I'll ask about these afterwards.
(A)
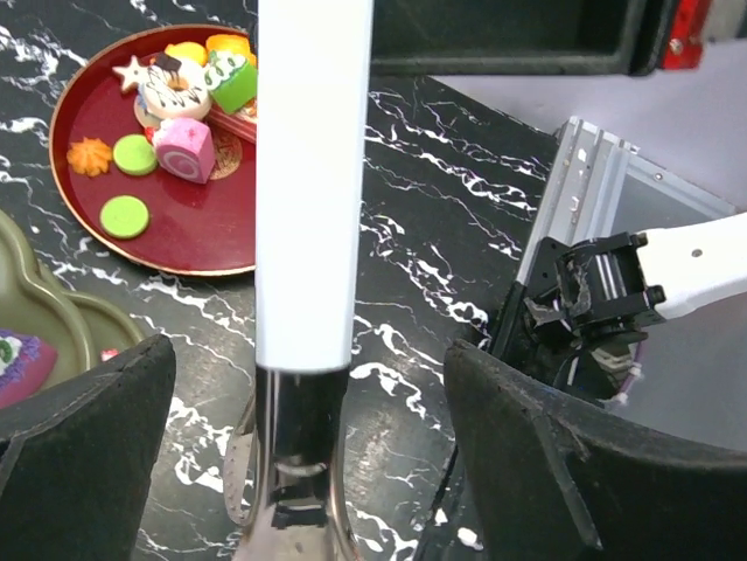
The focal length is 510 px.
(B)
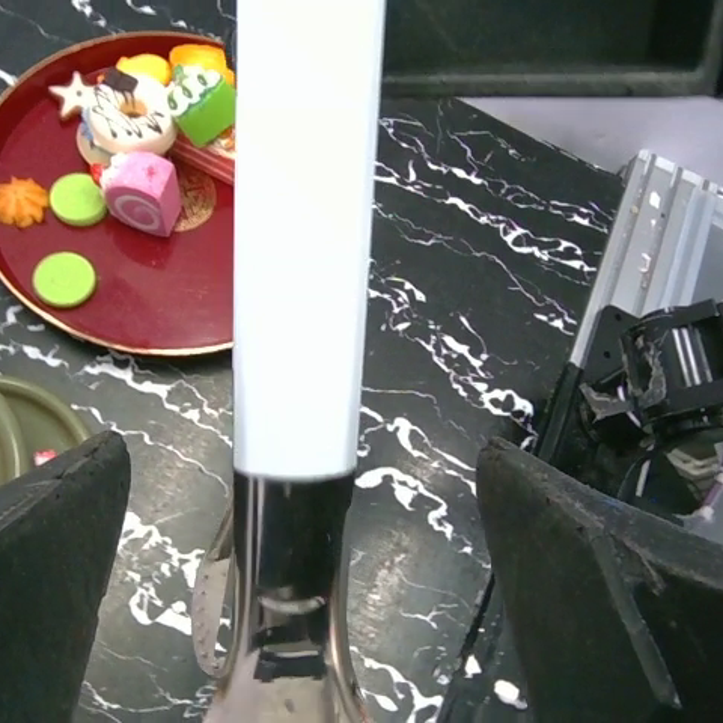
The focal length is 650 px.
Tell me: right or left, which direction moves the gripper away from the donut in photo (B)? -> right
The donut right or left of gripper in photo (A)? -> left
